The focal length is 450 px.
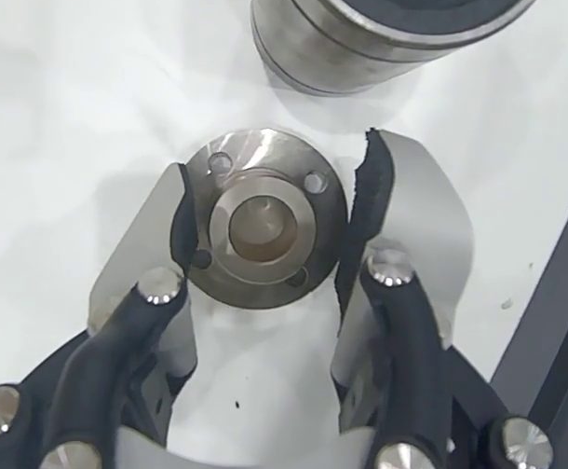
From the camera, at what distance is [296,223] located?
4.77 inches

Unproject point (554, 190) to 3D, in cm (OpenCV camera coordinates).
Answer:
(9.0, -1.4, 15.2)

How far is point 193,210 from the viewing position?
115mm

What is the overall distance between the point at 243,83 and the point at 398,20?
7.4 centimetres

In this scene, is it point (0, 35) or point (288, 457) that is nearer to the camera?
point (0, 35)

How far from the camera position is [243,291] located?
0.410ft

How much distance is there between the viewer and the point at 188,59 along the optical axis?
0.132 meters

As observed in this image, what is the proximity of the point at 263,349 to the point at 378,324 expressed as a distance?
0.074 meters

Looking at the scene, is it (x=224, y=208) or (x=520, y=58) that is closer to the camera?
(x=224, y=208)

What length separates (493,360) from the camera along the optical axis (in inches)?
6.38

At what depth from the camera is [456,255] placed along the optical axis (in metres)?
0.096

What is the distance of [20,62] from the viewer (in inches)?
4.96

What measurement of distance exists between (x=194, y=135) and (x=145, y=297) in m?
0.065

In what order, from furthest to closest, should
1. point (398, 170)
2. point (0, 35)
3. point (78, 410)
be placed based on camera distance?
point (0, 35) > point (398, 170) > point (78, 410)

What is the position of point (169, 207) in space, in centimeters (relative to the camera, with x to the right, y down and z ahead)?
(-2.9, -0.6, 10.6)

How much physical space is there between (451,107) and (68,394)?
13.2 cm

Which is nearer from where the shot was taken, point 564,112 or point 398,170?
point 398,170

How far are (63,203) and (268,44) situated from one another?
80 millimetres

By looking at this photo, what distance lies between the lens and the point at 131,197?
0.452 ft

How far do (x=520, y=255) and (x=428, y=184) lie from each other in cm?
7.4

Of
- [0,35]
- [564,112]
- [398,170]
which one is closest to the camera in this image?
[398,170]

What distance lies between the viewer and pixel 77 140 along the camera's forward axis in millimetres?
133

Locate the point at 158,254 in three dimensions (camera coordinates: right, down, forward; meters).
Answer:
(-0.028, 0.004, 0.097)
